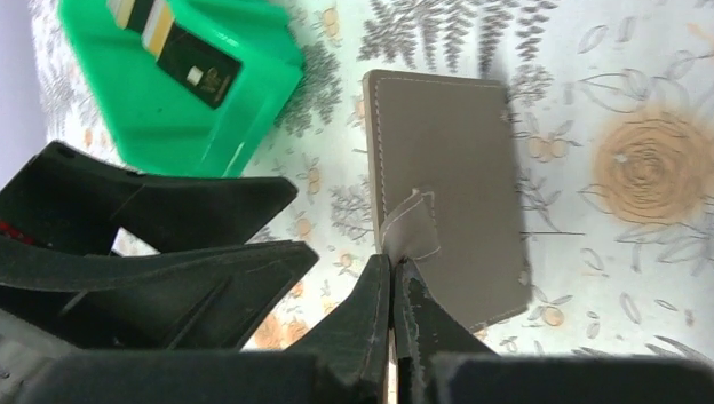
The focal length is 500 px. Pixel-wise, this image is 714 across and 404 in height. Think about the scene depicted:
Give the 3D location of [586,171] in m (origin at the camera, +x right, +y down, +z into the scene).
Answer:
(0.096, -0.013, 0.200)

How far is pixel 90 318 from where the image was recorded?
0.194 meters

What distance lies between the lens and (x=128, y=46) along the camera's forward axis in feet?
1.251

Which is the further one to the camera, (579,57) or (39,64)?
(39,64)

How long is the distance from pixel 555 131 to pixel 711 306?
91 millimetres

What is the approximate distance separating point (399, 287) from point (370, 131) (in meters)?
0.067

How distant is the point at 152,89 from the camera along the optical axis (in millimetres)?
366

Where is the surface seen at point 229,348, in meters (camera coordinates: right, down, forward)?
(-0.054, 0.062, 0.214)

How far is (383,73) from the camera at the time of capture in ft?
0.556

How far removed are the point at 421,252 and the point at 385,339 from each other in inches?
2.64

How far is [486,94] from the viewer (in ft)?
0.686

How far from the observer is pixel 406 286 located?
115 millimetres

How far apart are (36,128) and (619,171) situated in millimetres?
759

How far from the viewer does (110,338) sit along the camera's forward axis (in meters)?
0.198

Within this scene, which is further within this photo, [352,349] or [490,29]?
[490,29]

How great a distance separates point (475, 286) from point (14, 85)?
2.396ft

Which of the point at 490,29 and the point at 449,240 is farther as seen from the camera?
the point at 490,29

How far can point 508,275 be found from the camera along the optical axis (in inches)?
8.40

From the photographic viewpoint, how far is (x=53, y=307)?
0.186 m

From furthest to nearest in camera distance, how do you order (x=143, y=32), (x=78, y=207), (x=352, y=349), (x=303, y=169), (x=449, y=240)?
(x=143, y=32)
(x=303, y=169)
(x=78, y=207)
(x=449, y=240)
(x=352, y=349)

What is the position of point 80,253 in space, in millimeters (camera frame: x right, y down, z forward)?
(-122, 23, 229)

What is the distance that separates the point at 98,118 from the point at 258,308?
1.429 feet

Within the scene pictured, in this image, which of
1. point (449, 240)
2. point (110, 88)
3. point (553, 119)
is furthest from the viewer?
point (110, 88)
